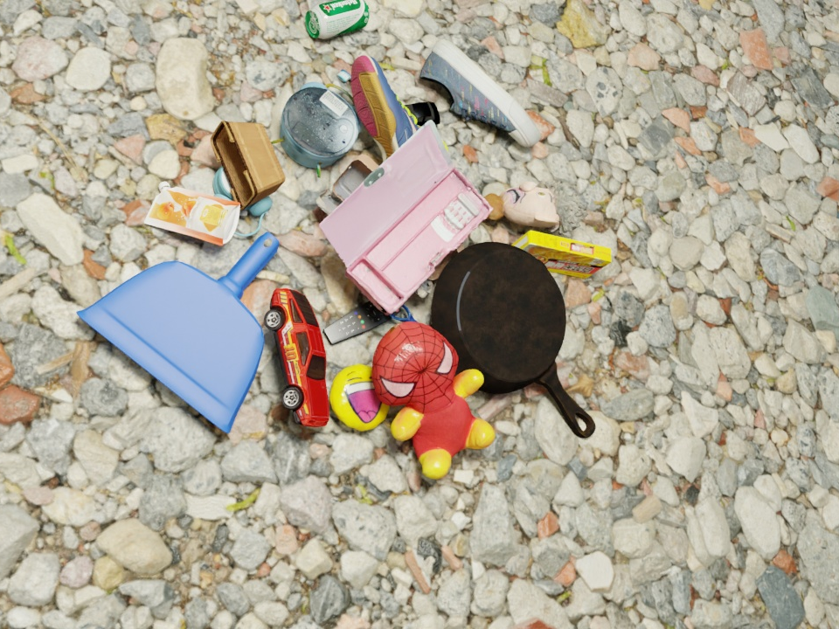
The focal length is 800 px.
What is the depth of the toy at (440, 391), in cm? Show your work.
Edges: (393, 328), (486, 447)
Actual size ~ 20.9 cm
Apparent size = sqrt((486 - 393)**2 + (447 - 328)**2) = 151 px
Distance from the camera = focal length * actual size / apparent size = 800 * 20.9 / 151 = 110.7 cm
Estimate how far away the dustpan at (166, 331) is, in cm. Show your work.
Edges: (78, 312), (230, 431)
Actual size ~ 25.9 cm
Apparent size = sqrt((230 - 78)**2 + (431 - 312)**2) = 193 px
Distance from the camera = focal length * actual size / apparent size = 800 * 25.9 / 193 = 107.4 cm
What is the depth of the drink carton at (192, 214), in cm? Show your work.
Edges: (152, 202), (237, 226)
Actual size ~ 12.1 cm
Apparent size = sqrt((237 - 152)**2 + (226 - 202)**2) = 88 px
Distance from the camera = focal length * actual size / apparent size = 800 * 12.1 / 88 = 110.0 cm
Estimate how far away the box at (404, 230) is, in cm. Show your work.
Edges: (349, 278), (460, 172)
Actual size ~ 21.7 cm
Apparent size = sqrt((460 - 349)**2 + (278 - 172)**2) = 153 px
Distance from the camera = focal length * actual size / apparent size = 800 * 21.7 / 153 = 113.5 cm
